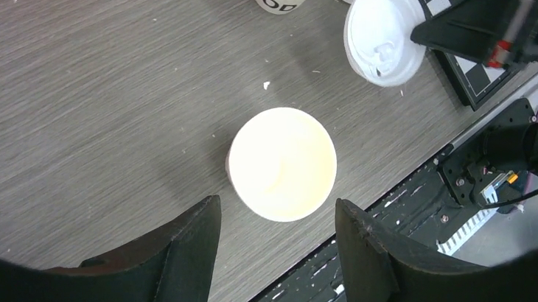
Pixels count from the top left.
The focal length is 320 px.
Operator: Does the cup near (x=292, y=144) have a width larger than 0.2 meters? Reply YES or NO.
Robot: NO.
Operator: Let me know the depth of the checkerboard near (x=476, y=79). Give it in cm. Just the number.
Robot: 43.5
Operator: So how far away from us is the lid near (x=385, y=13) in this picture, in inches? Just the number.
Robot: 11.8
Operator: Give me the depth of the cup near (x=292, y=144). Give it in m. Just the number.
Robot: 0.284
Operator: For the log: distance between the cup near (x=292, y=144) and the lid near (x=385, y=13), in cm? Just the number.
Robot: 15.4
